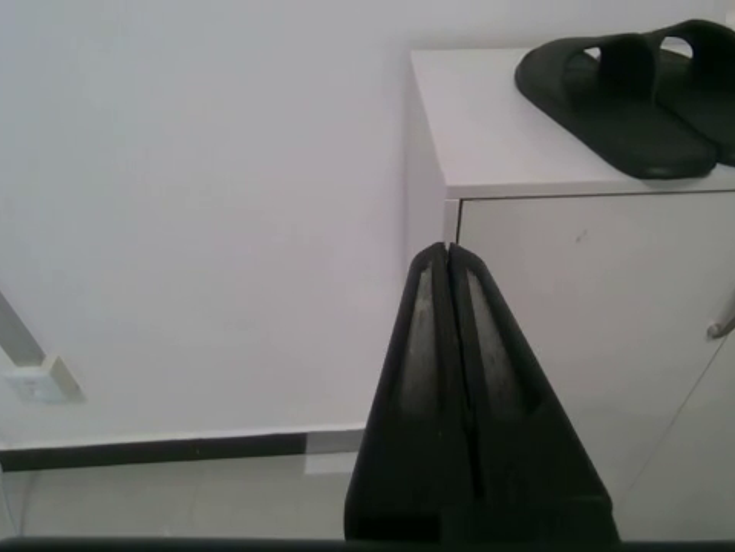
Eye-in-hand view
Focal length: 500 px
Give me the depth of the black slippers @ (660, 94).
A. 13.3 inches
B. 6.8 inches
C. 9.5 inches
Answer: A
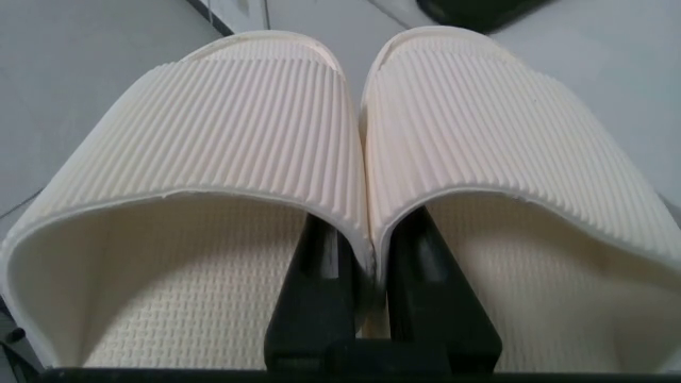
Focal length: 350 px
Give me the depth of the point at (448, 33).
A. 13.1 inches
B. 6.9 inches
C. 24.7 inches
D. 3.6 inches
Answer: B
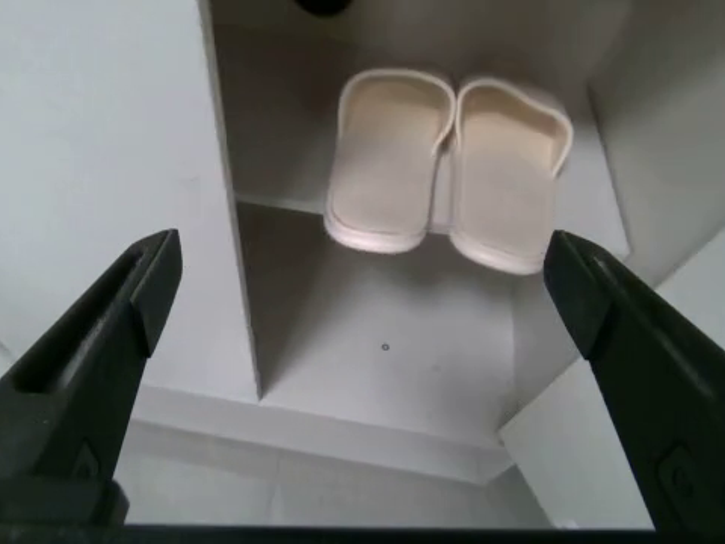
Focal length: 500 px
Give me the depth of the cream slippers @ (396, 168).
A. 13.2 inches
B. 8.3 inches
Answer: A
